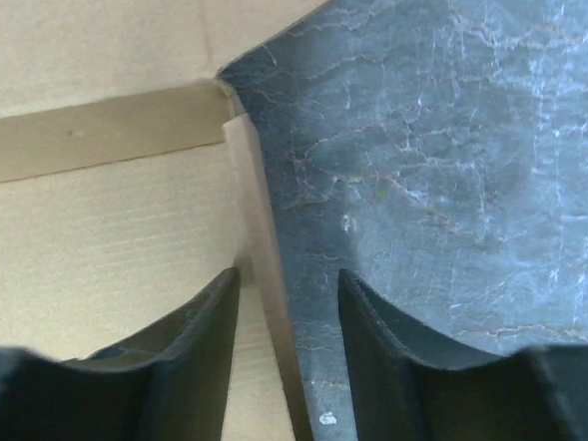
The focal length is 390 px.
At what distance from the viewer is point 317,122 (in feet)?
0.49

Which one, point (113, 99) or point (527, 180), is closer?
point (113, 99)

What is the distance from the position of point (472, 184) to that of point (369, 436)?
0.10 meters

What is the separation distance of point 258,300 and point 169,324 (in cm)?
6.3

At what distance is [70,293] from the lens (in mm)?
150

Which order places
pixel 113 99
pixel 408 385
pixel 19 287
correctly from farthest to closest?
pixel 19 287 → pixel 113 99 → pixel 408 385

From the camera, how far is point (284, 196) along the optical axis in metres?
0.15

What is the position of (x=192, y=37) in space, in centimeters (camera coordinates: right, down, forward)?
(-3.5, -6.3, 13.4)

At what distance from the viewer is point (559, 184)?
15.6cm

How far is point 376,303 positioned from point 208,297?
0.155ft

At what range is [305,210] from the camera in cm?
15.3

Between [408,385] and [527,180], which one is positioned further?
[527,180]

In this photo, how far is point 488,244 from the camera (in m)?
0.16

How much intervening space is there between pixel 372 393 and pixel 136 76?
0.12 meters

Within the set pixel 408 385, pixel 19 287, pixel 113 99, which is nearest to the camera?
pixel 408 385

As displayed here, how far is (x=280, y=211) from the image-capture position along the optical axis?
0.15m

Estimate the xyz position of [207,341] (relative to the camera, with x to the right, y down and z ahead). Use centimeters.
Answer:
(-2.1, 2.9, 9.4)

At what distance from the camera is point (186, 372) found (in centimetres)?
7.6

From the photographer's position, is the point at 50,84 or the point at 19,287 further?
the point at 19,287

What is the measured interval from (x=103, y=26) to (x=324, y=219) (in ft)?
0.34

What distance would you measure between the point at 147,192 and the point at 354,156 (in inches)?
3.13

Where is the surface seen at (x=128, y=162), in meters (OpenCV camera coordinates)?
(-0.061, -0.022, 0.144)

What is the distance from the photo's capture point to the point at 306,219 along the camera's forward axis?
0.15 m
